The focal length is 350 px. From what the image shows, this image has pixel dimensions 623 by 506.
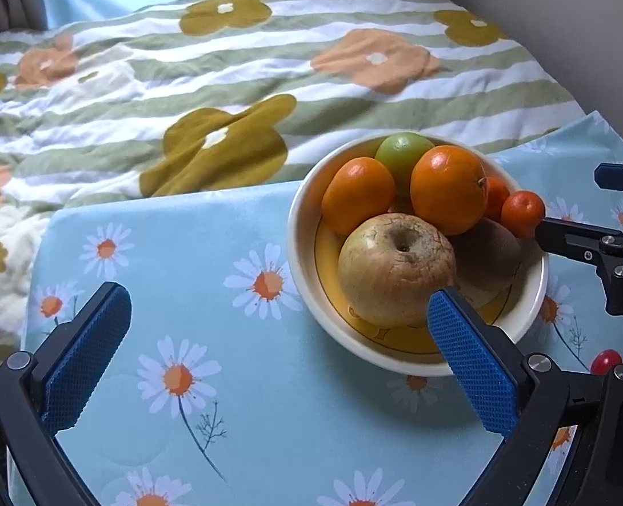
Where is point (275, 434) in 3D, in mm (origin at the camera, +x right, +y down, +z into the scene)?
(-21, 120, 208)

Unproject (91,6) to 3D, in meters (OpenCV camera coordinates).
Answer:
(-0.877, -0.945, 0.939)

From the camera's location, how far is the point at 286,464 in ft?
0.65

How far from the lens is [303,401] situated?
0.22m

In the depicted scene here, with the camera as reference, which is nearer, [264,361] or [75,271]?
[264,361]

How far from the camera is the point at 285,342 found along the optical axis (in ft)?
0.78

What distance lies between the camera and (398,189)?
0.838ft

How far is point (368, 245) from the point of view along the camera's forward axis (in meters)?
0.20

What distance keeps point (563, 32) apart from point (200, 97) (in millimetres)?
1006

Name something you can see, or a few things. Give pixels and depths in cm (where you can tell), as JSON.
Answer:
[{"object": "cream bowl", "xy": [300, 236], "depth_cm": 24.5}, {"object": "small red tomato", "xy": [606, 361]}]

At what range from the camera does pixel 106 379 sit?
0.22m

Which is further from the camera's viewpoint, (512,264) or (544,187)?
(544,187)

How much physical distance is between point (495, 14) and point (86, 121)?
4.238ft

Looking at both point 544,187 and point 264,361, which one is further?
point 544,187

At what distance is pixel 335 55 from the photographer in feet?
2.28

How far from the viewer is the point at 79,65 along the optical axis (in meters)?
0.70

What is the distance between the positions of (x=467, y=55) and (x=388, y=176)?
0.70 m

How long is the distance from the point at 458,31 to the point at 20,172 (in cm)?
115.2
